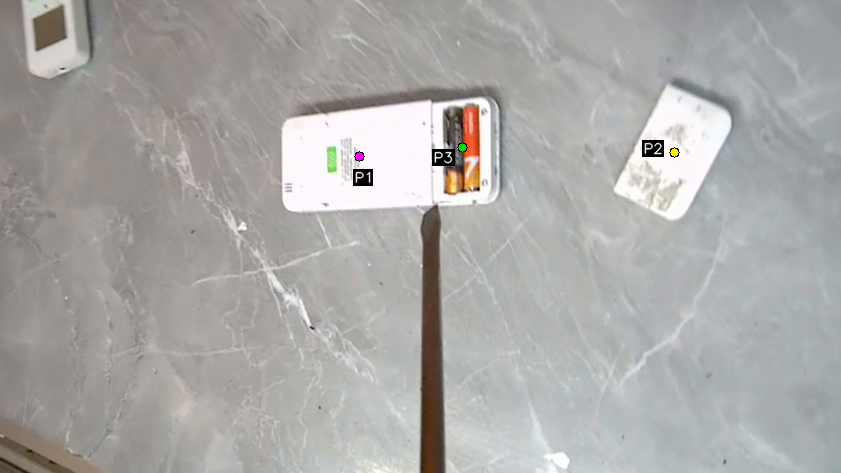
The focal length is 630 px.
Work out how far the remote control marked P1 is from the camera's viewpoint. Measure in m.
approx. 0.371 m
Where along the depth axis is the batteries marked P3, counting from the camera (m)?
approx. 0.350 m
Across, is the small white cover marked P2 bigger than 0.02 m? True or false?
true
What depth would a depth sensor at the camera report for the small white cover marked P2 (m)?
approx. 0.308 m
